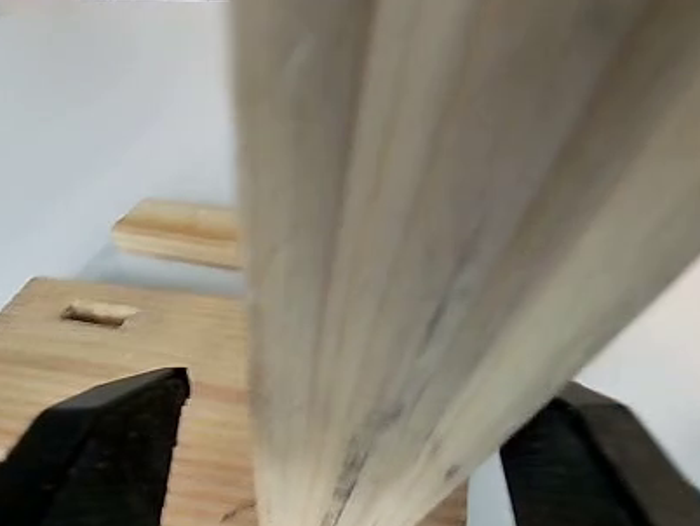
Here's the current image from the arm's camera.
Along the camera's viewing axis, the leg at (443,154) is 5.2 cm out.
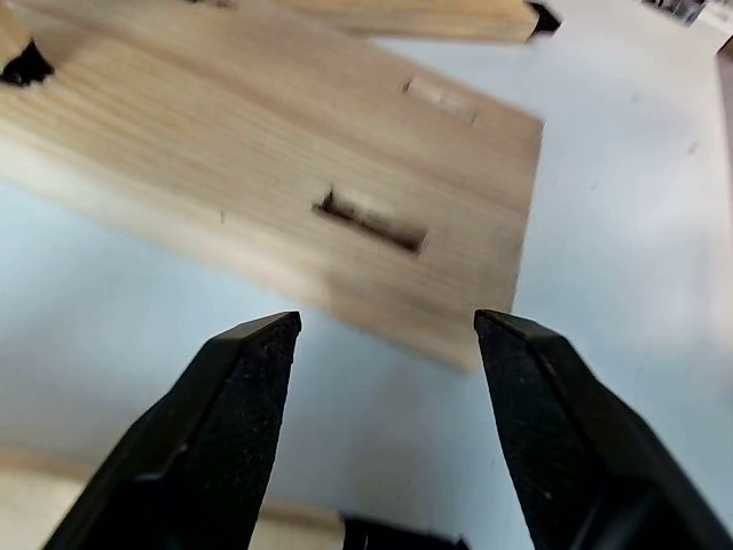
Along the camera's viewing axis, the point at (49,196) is 12.5 cm out.
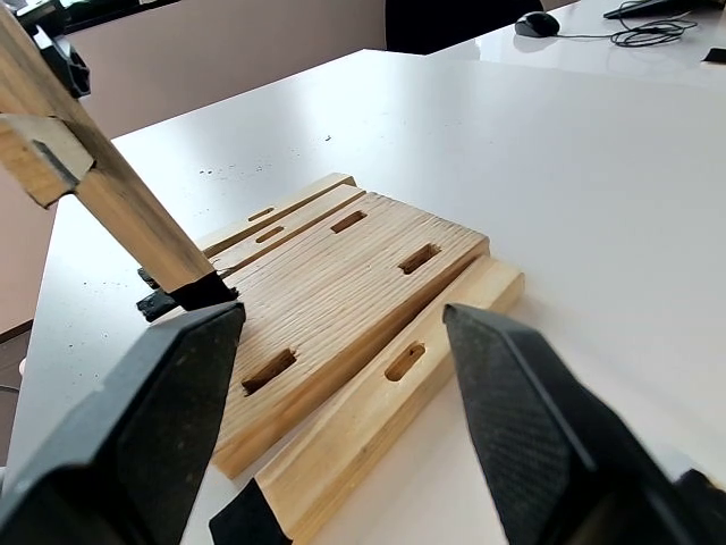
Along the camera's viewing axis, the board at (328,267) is 25.8 cm out.
